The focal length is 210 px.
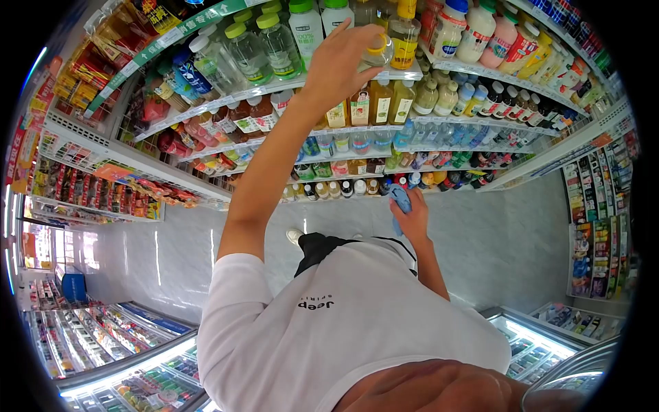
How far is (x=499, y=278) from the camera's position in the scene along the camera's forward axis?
1266 mm

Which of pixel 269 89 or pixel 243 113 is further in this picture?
pixel 243 113

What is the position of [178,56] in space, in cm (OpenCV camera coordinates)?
(-31.3, -32.7, 28.0)

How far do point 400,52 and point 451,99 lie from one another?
26.2 centimetres

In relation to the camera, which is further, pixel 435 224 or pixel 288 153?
pixel 435 224

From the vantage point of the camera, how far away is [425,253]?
1.492 ft

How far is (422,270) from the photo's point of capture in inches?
17.91

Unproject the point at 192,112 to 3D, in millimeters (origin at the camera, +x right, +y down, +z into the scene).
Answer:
(-350, -254, 437)

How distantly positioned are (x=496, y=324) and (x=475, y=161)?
120.5cm

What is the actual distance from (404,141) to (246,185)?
2.160 feet

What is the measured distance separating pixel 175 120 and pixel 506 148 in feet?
4.459

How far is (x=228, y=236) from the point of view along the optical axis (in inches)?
12.03

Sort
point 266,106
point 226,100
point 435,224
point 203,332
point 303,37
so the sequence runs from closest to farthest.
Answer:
point 203,332, point 303,37, point 226,100, point 266,106, point 435,224

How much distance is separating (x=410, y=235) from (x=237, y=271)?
0.384 metres

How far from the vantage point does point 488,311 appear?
1.320 meters

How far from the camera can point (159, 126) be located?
17.95 inches

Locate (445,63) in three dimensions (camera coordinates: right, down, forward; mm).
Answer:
(258, -309, 314)

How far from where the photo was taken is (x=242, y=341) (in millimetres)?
178

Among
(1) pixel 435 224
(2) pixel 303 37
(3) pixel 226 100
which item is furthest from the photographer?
(1) pixel 435 224

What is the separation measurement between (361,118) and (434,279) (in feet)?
1.583

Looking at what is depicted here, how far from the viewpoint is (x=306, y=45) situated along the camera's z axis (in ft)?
1.008

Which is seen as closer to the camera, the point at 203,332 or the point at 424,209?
the point at 203,332

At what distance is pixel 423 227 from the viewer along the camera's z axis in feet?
1.531
